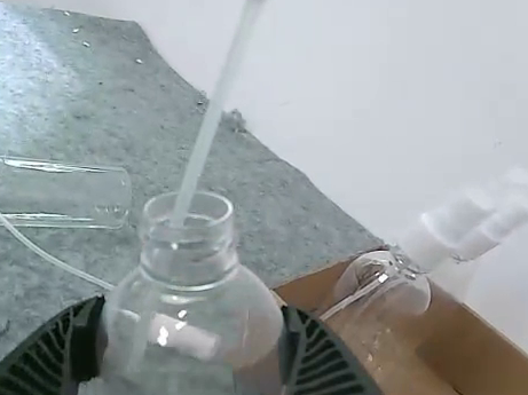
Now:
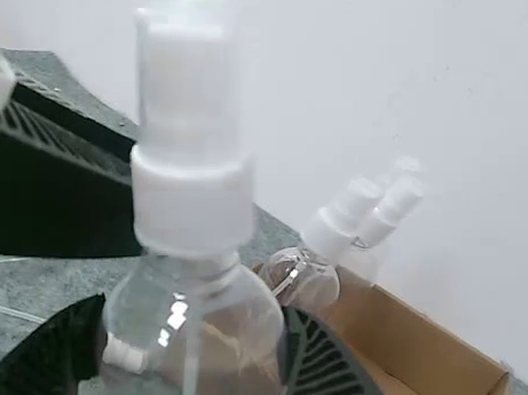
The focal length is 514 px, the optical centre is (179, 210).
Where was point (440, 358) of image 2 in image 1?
[517, 385]
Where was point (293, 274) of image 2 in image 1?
[382, 278]
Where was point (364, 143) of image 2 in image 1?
[458, 148]
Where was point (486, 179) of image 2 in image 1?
out of view
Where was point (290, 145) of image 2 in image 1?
[375, 142]
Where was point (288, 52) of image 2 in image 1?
[386, 43]
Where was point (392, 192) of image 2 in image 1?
[499, 206]
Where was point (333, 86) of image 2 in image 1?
[432, 84]
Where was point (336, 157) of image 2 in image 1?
[424, 159]
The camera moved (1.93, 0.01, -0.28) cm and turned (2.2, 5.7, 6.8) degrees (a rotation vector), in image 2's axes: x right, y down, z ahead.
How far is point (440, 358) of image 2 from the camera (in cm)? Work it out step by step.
Same point in image 1: (517, 385)
Lens distortion: small
Without the rotation = (517, 385) rotated by (-2.2, -5.7, -6.8) degrees = (470, 360)
Shift in x = 470 - 440 = 30 px
Pixels from centre = 470 - 179 = 291 px
Depth = (focal length * move right - pixels from centre * move ahead) / shift = (514 * 1.93 - 291 * (-0.28)) / 30 = (992.02 - (-81.48)) / 30 = 1073.5 / 30 = 35.8 cm
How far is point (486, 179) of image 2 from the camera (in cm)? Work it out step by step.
Same point in image 1: out of view, so can't triangulate
Depth ~ 42.7 cm
